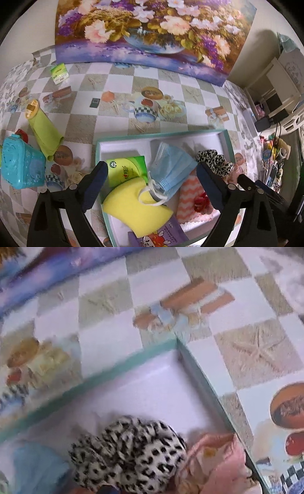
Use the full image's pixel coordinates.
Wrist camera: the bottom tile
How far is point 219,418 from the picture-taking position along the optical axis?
190mm

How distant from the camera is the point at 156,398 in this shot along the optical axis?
22.5cm

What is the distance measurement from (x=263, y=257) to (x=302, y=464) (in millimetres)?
238

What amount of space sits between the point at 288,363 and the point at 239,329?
5.6cm

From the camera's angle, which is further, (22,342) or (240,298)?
(22,342)

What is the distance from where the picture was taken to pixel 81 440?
0.195m

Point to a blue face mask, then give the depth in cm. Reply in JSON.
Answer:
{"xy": [32, 487], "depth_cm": 18.6}

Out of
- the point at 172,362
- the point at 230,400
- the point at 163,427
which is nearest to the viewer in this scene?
the point at 163,427

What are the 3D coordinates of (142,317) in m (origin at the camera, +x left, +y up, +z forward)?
(0.010, 0.055, 0.275)

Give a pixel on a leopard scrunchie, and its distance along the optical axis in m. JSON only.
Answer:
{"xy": [128, 452], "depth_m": 0.174}

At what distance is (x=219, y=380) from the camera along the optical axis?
0.220 metres

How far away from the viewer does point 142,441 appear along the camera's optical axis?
171mm

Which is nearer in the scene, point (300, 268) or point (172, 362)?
point (172, 362)

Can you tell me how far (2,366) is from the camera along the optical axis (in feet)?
1.022

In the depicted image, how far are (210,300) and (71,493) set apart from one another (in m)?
0.217

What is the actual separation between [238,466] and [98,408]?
0.449 feet

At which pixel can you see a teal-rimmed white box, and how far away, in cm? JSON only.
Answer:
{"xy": [133, 365], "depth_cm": 22.4}

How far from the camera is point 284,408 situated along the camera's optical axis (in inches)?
7.59

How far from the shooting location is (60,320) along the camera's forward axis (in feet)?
1.029

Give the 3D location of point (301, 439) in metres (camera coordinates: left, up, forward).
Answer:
(-0.113, -0.051, 0.177)
